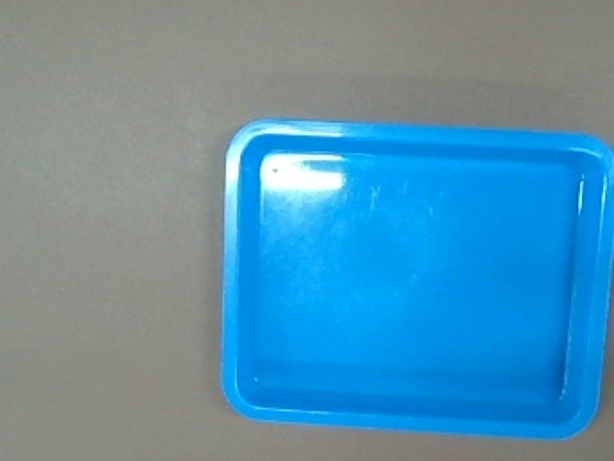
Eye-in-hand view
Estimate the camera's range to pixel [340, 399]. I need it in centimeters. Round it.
62
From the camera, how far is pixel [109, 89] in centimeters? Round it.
64
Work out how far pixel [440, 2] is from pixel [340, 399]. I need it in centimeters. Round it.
36
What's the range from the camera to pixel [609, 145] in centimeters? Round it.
59
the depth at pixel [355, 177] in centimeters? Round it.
62
